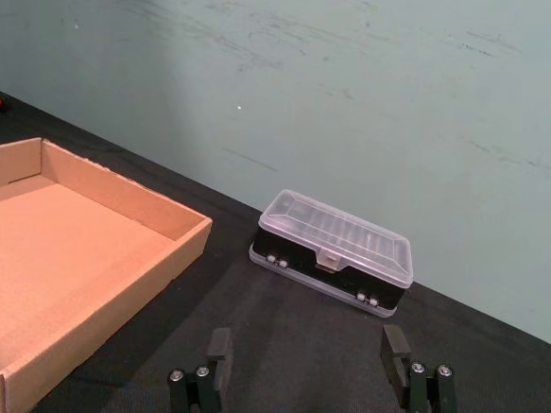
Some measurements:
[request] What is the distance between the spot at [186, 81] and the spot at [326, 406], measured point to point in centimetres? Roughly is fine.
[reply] About 65cm
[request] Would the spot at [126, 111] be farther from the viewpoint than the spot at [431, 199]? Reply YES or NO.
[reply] YES
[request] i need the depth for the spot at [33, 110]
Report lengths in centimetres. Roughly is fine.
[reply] About 51cm
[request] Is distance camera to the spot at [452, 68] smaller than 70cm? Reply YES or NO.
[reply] YES
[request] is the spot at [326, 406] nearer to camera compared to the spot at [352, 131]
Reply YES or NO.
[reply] YES
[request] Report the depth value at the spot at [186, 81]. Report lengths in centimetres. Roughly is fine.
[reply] About 73cm
